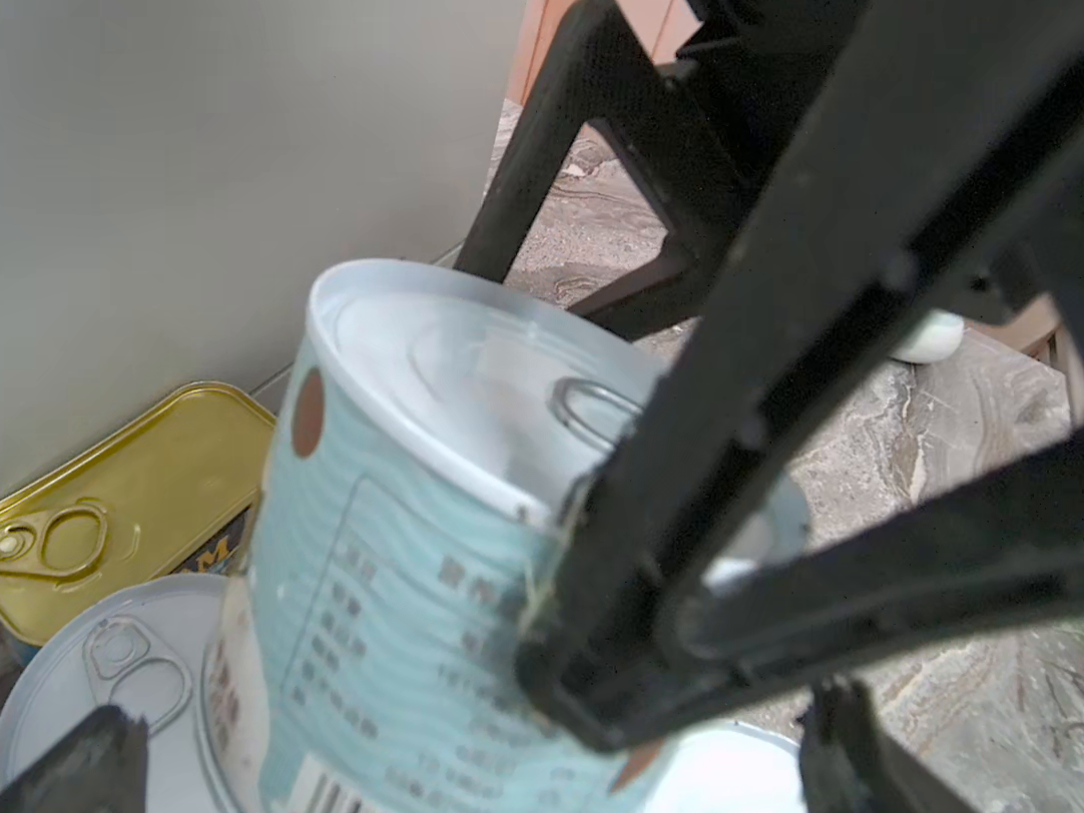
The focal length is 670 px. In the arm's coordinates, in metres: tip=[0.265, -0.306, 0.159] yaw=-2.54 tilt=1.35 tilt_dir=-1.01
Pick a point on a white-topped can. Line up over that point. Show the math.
White-topped can: pixel (421, 811)
Spot straight below the gripper: (458, 737)
Gap right in the picture: about -0.006 m
Gap up in the picture: about -0.012 m
Picture right, in the arm's axes = (cos(yaw), sin(yaw)) = (cos(-2.54), sin(-2.54)) = (-0.824, -0.566)
Picture up, in the arm's axes = (-sin(yaw), cos(yaw)) = (0.566, -0.824)
Move = gap right * picture right + gap up * picture up = -0.006 * (-0.824, -0.566) + (-0.012) * (0.566, -0.824) = (-0.002, 0.013) m
New position = tip + move = (0.265, -0.306) + (-0.002, 0.013) = (0.263, -0.293) m
Length of the move = sqrt((-0.002)^2 + 0.013^2) = 0.013 m
Lined up before the move (within 0.02 m)? 0.013 < 0.02, so yes
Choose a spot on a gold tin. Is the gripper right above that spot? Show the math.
Gold tin: pixel (114, 523)
Spot straight below the gripper: (458, 737)
Gap right in the picture: about -0.094 m
Gap up in the picture: about 0.094 m
Picture right, in the arm's axes = (cos(yaw), sin(yaw)) = (cos(-2.54), sin(-2.54)) = (-0.824, -0.566)
Picture up, in the arm's axes = (-sin(yaw), cos(yaw)) = (0.566, -0.824)
Move = gap right * picture right + gap up * picture up = -0.094 * (-0.824, -0.566) + 0.094 * (0.566, -0.824) = (0.131, -0.024) m
New position = tip + move = (0.265, -0.306) + (0.131, -0.024) = (0.396, -0.330) m
Length of the move = sqrt(0.131^2 + (-0.024)^2) = 0.133 m
Lined up (within 0.02 m)? 0.133 >= 0.02, so no
